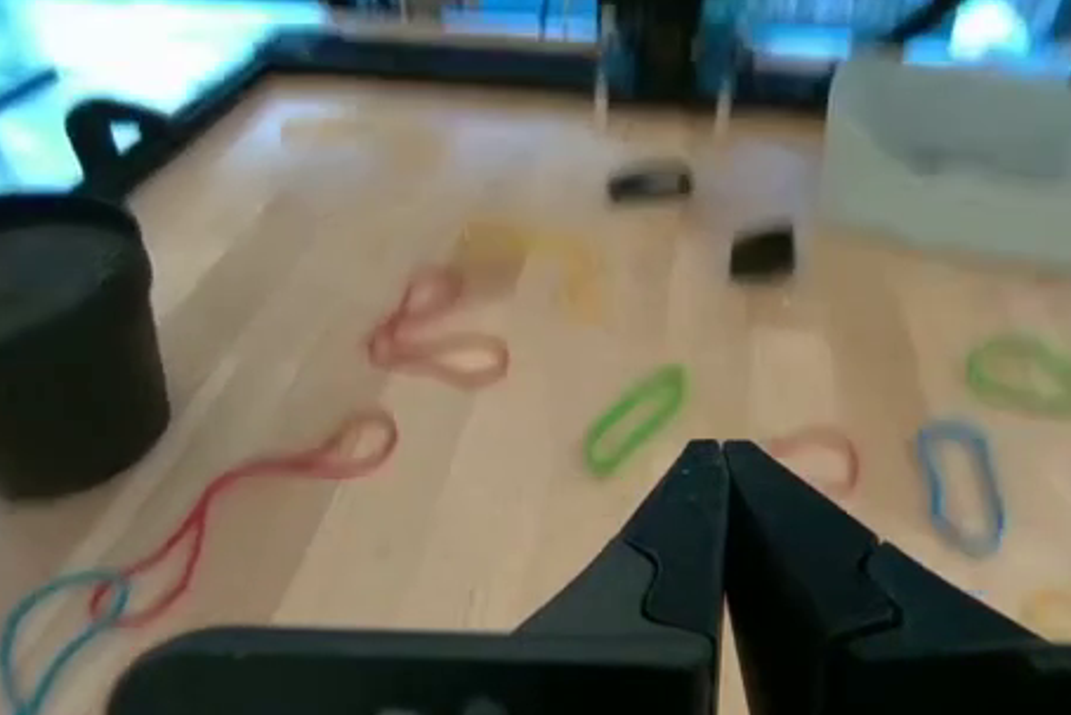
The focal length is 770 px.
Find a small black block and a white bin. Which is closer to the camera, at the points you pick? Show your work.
Small black block: pixel (758, 248), depth ≈ 47.5 cm
White bin: pixel (921, 142), depth ≈ 59.7 cm
Compare the depths: 47.5 < 59.7
Answer: small black block
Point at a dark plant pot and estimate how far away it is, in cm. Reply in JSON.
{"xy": [36, 407], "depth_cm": 29.3}
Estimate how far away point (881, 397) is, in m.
0.404
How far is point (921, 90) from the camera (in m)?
0.576
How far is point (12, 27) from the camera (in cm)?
308.7
